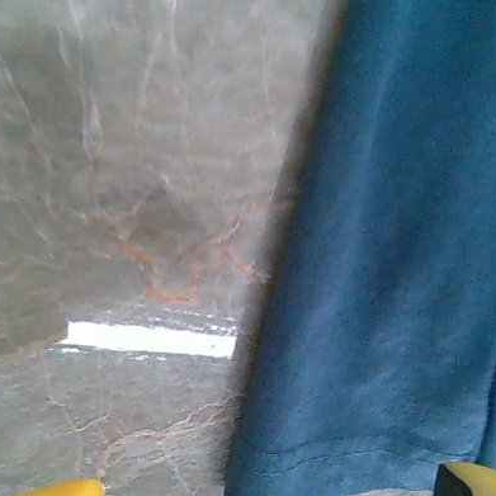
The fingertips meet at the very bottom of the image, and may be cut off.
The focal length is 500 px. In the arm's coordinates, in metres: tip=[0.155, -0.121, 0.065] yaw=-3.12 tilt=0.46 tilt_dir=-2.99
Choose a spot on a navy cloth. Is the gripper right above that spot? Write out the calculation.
Navy cloth: pixel (477, 263)
Where the gripper would land: (178, 359)
Offset right in the picture ~ 0.094 m
Offset up in the picture ~ 0.018 m
Picture right, in the arm's axes = (cos(yaw), sin(yaw)) = (cos(-3.12), sin(-3.12)) = (-1.000, -0.022)
Picture up, in the arm's axes = (-sin(yaw), cos(yaw)) = (0.022, -1.000)
Move = offset right * picture right + offset up * picture up = 0.094 * (-1.000, -0.022) + 0.018 * (0.022, -1.000) = (-0.094, -0.020) m
Goal = tip + move = (0.155, -0.121) + (-0.094, -0.020) = (0.061, -0.141) m
Distance to move = sqrt((-0.094)**2 + (-0.020)**2) = 0.096 m
Lined up (within 0.02 m)? 0.096 >= 0.02, so no
